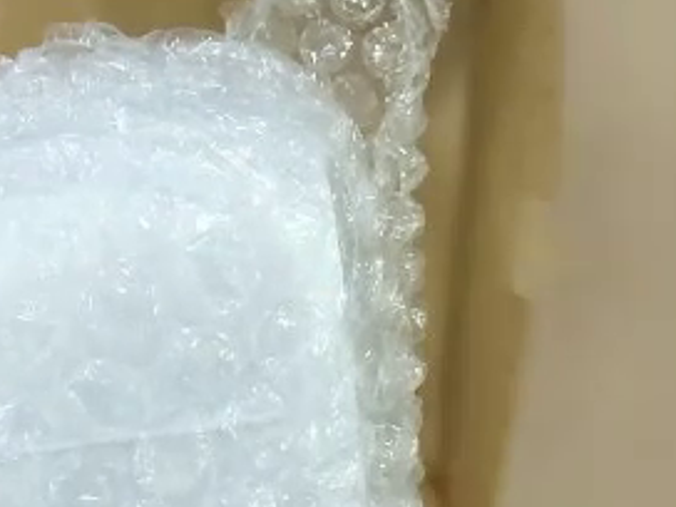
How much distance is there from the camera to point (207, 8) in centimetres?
31.7

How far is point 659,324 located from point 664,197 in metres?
0.05

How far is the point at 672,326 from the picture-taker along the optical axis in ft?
1.16

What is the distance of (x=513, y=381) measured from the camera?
0.27m

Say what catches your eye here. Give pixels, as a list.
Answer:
- wrapped clock (162,463)

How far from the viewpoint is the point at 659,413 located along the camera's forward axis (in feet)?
1.19

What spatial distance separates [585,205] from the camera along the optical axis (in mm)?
340

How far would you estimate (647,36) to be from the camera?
12.79 inches

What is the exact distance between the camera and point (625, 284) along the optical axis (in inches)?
13.69

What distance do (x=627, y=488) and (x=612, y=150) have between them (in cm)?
14.4

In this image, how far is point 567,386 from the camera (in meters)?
0.36

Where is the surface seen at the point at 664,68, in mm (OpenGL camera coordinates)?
(126, 72, -328)

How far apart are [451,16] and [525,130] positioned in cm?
7.5

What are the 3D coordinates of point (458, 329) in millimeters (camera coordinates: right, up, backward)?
(46, -28, -340)
